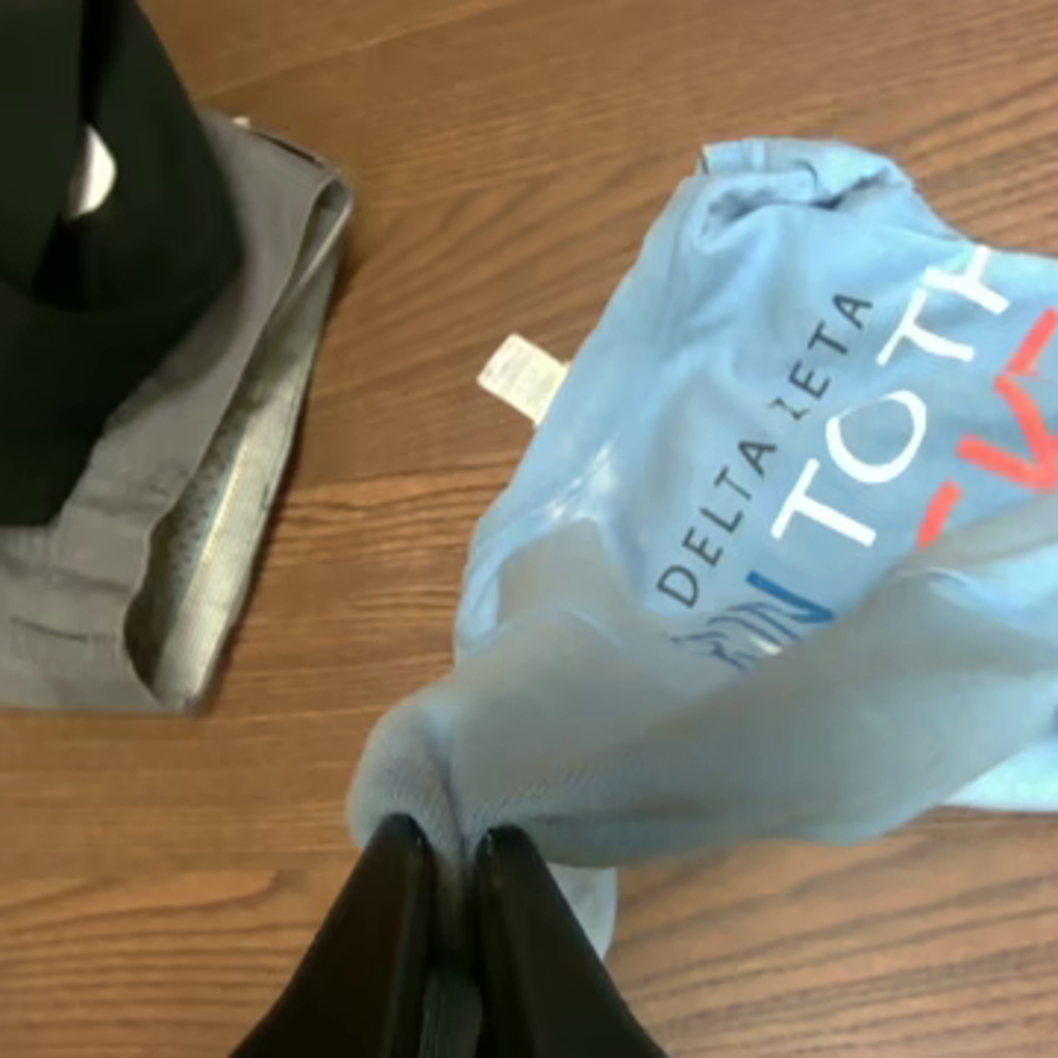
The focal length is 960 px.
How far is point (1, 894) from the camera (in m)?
0.43
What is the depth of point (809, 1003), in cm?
33.7
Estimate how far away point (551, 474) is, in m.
0.38
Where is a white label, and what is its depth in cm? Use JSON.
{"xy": [524, 377], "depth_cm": 40.3}
